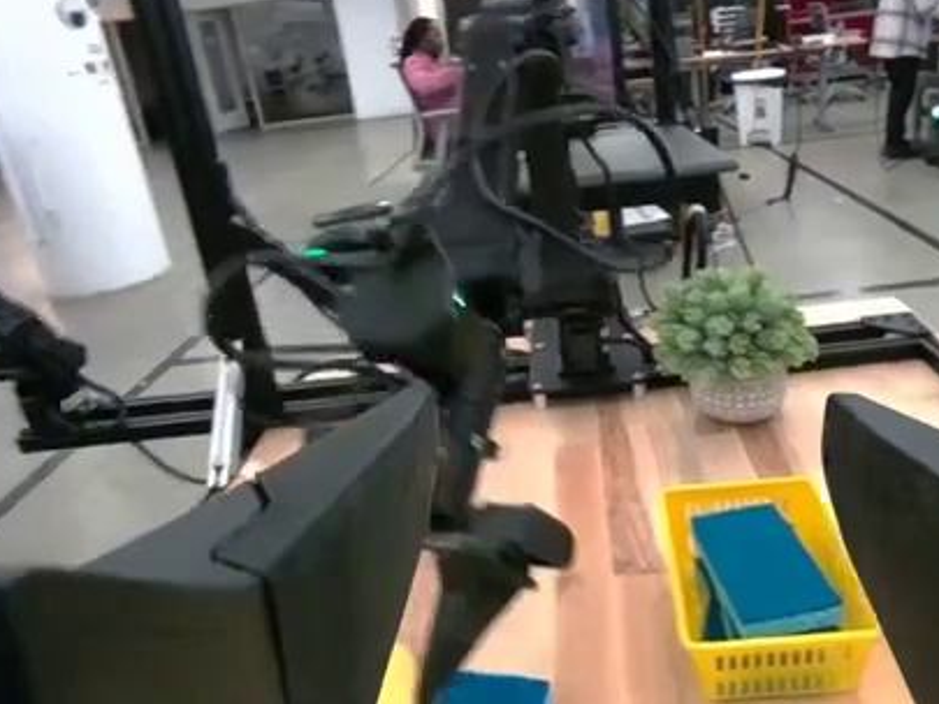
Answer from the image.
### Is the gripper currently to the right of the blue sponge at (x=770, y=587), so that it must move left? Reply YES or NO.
NO

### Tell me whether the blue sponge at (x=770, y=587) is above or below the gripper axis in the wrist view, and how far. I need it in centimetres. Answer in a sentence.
Shift 27.4 cm down to line up.

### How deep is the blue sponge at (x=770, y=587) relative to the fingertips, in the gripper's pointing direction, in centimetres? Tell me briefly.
27.2 cm more.

